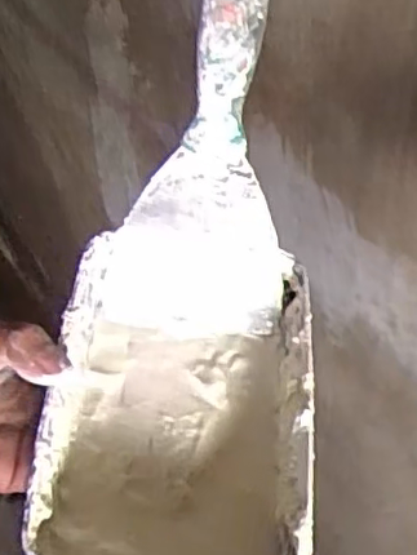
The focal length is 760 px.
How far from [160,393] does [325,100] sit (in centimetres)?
33.7

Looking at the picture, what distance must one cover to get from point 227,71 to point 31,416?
8.01 inches

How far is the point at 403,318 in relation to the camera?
66.9cm

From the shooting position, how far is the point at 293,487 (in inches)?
13.74

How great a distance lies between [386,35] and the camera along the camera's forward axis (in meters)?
0.53

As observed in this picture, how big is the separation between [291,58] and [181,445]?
1.213 feet

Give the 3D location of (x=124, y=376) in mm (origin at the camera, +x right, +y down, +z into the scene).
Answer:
(-43, 51, 400)

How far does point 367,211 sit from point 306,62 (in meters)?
0.14

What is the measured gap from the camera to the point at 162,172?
1.287ft

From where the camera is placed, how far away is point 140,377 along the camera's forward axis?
1.319 ft

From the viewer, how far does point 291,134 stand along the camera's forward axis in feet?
2.28

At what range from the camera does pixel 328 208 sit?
69.5 centimetres

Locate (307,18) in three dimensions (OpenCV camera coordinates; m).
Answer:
(0.079, -0.206, 0.587)

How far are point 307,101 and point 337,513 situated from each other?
0.59 m

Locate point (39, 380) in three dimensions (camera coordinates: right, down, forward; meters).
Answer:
(-0.075, 0.045, 0.348)

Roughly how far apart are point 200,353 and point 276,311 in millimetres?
47

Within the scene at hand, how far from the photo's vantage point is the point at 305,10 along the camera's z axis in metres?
0.58

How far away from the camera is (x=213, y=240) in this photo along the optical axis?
1.328ft

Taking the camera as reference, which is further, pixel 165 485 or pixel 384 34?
pixel 384 34

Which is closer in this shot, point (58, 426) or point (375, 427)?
point (58, 426)

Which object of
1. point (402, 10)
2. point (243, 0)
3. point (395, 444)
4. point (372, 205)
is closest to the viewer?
point (243, 0)

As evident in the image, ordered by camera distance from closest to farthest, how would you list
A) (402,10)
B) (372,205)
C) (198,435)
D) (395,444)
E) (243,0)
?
(243,0)
(198,435)
(402,10)
(372,205)
(395,444)

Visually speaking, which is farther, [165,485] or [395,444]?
[395,444]
